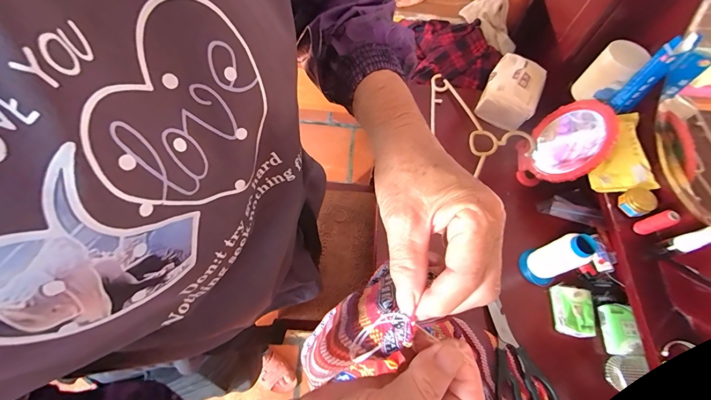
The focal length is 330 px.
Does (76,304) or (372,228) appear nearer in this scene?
(76,304)

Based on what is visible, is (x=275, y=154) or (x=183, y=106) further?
(x=275, y=154)

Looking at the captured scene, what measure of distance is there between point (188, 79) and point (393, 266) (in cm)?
14.4

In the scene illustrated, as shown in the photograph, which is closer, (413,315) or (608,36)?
(413,315)

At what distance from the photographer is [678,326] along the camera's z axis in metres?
0.418

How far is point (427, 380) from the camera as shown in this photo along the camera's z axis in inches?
6.68

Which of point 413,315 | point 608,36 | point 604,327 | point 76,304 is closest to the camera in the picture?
point 76,304

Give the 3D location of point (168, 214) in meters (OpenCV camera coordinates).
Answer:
(-0.085, 0.007, 0.147)

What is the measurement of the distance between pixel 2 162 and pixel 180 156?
0.054m

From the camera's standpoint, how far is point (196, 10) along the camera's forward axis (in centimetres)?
13.2

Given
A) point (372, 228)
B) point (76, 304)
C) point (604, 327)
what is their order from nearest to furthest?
point (76, 304)
point (604, 327)
point (372, 228)

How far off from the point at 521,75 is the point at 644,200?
0.308m

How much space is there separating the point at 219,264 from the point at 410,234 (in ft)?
0.379

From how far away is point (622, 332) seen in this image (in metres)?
0.483

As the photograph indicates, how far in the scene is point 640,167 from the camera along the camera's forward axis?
1.624 ft

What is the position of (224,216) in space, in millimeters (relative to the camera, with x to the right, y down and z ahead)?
(-72, 9, 180)

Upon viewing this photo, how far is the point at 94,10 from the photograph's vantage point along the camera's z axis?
11.1 cm

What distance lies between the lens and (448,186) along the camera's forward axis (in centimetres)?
18.6

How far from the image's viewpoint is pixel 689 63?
1.521 feet

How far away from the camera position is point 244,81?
15.6 centimetres

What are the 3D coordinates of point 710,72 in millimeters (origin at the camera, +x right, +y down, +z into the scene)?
(1052, -377, 963)

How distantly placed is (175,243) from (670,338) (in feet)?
1.888

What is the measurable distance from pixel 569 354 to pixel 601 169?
0.985 ft
